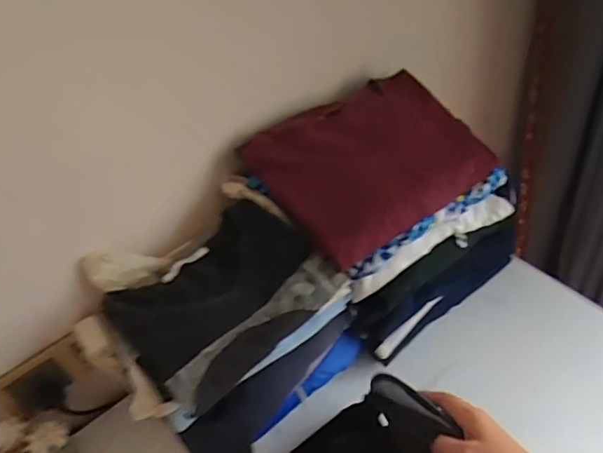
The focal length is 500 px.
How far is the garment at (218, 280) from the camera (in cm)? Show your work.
Edges: (132, 348), (296, 228)
True size ≈ 23.6 cm
Apparent size = √((296 − 132)² + (348 − 228)²) = 203 px
Depth = focal length × true size / apparent size = 500 × 23.6 / 203 = 58.1 cm
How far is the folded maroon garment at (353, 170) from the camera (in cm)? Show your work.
Edges: (288, 216), (449, 111)
True size ≈ 25.1 cm
Apparent size = √((449 − 288)² + (216 − 111)²) = 192 px
Depth = focal length × true size / apparent size = 500 × 25.1 / 192 = 65.4 cm
